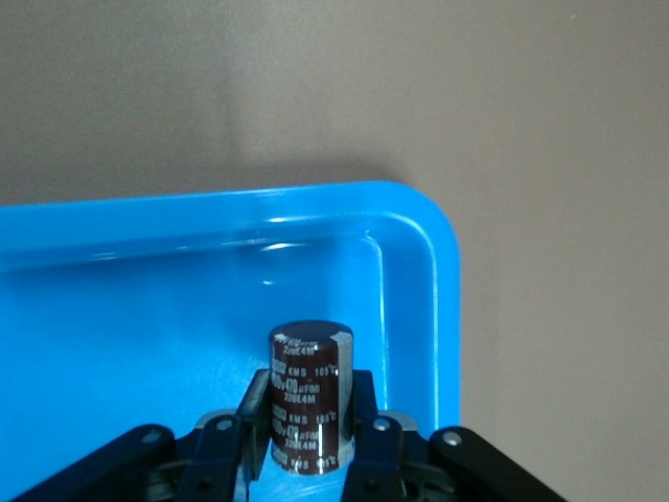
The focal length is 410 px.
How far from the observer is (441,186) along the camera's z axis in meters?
0.196

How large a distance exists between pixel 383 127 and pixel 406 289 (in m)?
0.074

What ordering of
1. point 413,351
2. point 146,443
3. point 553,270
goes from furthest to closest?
point 553,270, point 413,351, point 146,443

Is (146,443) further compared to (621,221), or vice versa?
(621,221)

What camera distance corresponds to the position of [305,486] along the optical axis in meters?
0.202

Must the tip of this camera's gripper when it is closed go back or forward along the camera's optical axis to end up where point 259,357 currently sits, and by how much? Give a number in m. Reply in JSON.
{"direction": "forward", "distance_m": 0.019}

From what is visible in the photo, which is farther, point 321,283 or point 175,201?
point 321,283

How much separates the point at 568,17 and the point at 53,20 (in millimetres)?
224

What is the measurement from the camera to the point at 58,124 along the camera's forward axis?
0.486 ft

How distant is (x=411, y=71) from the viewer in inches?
7.15

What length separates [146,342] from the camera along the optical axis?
0.169m

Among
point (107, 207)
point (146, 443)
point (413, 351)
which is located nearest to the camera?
point (146, 443)

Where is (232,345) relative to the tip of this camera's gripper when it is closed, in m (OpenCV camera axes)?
(-0.036, -0.022, 0.015)

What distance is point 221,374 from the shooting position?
18.0cm

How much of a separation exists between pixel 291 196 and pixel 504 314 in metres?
0.141

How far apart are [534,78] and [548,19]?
1.11 inches

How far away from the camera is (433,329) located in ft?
0.568

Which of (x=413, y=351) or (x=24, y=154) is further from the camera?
(x=413, y=351)

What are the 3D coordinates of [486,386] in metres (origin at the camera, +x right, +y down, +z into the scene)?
(0.083, 0.073, 0.225)

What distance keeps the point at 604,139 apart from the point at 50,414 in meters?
0.296

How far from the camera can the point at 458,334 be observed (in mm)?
176

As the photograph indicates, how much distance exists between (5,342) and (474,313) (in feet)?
0.684

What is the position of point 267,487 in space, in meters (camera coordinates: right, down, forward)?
(-0.035, 0.113, 0.196)

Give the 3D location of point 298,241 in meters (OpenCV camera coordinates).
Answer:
(-0.017, -0.006, 0.178)

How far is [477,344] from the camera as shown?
218 millimetres

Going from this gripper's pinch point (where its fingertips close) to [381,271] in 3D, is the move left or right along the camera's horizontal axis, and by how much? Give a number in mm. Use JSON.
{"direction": "right", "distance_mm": 31}

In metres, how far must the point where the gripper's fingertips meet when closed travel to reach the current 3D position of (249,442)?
0.047
